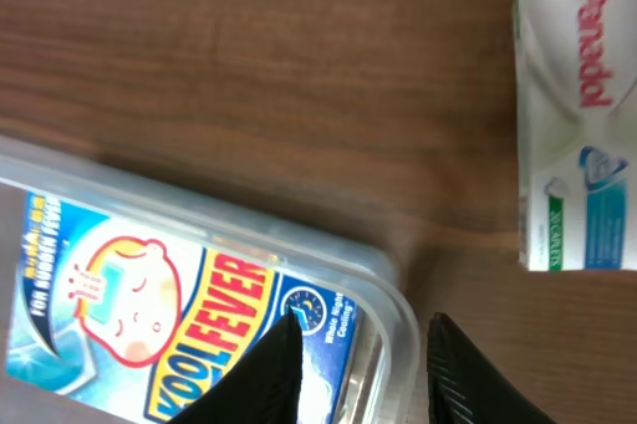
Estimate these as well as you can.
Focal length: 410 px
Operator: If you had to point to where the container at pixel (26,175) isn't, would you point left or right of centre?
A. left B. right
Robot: B
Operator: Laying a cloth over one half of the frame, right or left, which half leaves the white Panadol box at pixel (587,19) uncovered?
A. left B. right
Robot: A
